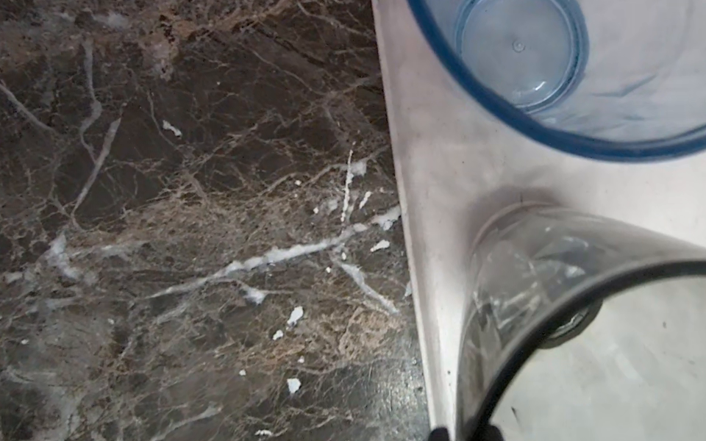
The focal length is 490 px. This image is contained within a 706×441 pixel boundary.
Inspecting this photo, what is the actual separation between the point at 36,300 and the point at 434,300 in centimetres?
18.0

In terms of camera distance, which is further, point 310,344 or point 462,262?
point 310,344

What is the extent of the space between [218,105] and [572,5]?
0.16 metres

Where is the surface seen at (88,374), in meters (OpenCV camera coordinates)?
(-0.116, 0.064, 0.267)

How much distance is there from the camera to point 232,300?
0.820ft

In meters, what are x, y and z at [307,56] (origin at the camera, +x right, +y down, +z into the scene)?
(-0.019, -0.070, 0.227)

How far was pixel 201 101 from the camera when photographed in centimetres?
23.9

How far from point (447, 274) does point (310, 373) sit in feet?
0.26

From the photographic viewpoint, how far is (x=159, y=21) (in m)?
0.24

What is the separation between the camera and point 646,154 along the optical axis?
0.08 meters

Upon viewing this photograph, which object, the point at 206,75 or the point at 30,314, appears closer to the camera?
the point at 206,75

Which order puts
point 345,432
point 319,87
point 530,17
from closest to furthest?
point 530,17 < point 319,87 < point 345,432

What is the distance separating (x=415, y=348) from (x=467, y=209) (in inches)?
2.61

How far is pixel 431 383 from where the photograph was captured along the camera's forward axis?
0.768 feet

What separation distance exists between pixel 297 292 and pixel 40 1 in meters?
0.16

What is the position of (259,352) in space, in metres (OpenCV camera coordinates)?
(-0.040, 0.056, 0.251)

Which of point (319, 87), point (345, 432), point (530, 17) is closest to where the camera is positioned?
point (530, 17)

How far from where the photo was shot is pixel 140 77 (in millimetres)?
243

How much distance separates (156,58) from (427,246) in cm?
14.4

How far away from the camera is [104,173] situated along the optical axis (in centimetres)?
25.2

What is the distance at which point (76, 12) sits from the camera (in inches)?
9.59

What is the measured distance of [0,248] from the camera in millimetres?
266

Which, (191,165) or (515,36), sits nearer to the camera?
(515,36)
